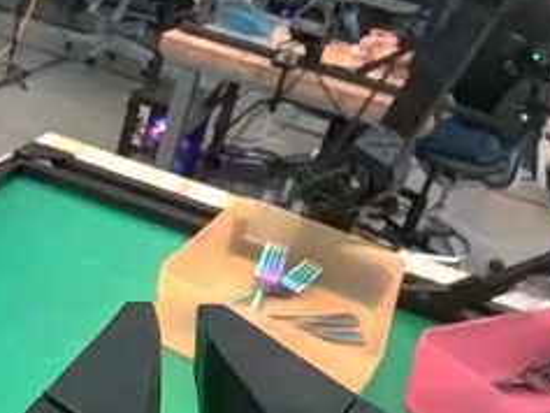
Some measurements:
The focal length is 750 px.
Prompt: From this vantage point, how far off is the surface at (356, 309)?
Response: approximately 2.6 feet

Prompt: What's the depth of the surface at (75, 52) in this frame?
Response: approximately 15.6 feet

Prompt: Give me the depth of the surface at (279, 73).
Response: approximately 6.8 feet

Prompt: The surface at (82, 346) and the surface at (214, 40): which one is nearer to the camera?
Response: the surface at (82, 346)

